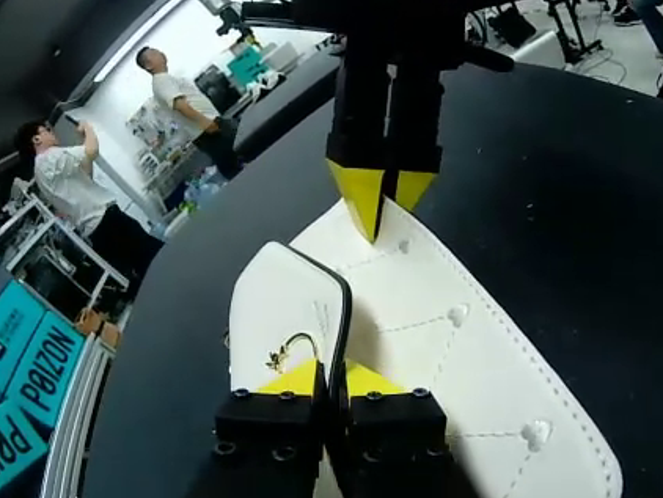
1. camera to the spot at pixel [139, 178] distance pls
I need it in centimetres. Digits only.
435.9
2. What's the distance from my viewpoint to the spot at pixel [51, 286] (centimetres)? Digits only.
239.6
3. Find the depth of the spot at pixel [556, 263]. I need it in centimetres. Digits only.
13.6
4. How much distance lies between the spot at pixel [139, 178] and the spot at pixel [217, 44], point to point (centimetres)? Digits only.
229.8
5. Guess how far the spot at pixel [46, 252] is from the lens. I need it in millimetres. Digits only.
2500
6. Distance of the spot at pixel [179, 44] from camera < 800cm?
Yes
